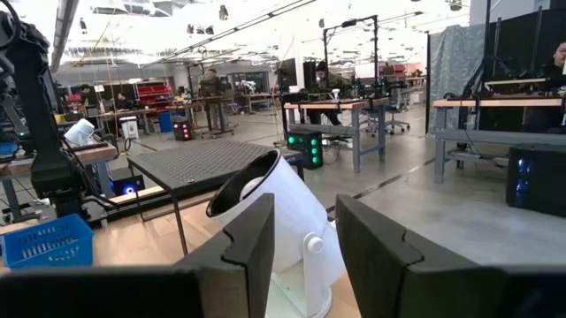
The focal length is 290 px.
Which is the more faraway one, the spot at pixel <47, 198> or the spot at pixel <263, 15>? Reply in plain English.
The spot at pixel <263, 15>, by depth.
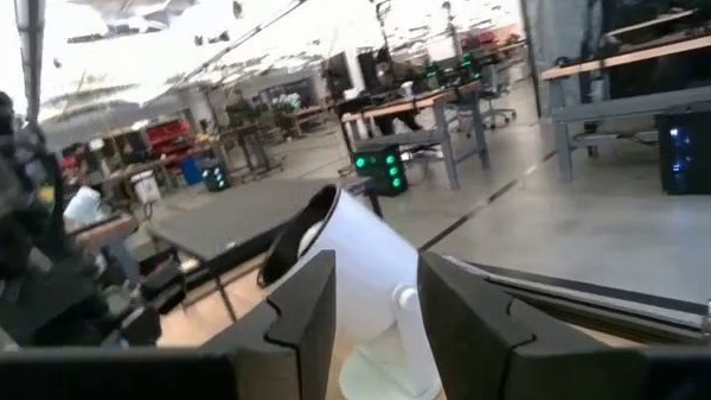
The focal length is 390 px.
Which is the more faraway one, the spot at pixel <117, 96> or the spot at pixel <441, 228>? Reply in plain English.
The spot at pixel <117, 96>, by depth.
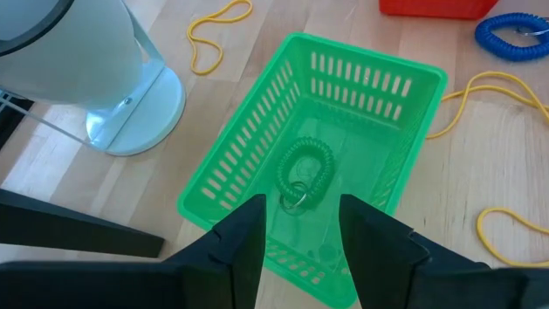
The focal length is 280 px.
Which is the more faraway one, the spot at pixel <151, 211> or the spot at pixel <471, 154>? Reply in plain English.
The spot at pixel <151, 211>, by depth.
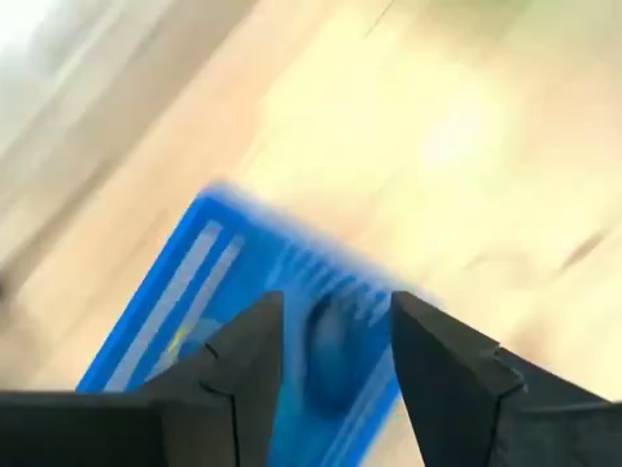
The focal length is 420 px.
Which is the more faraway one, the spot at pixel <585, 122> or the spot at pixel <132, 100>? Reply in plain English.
The spot at pixel <132, 100>, by depth.
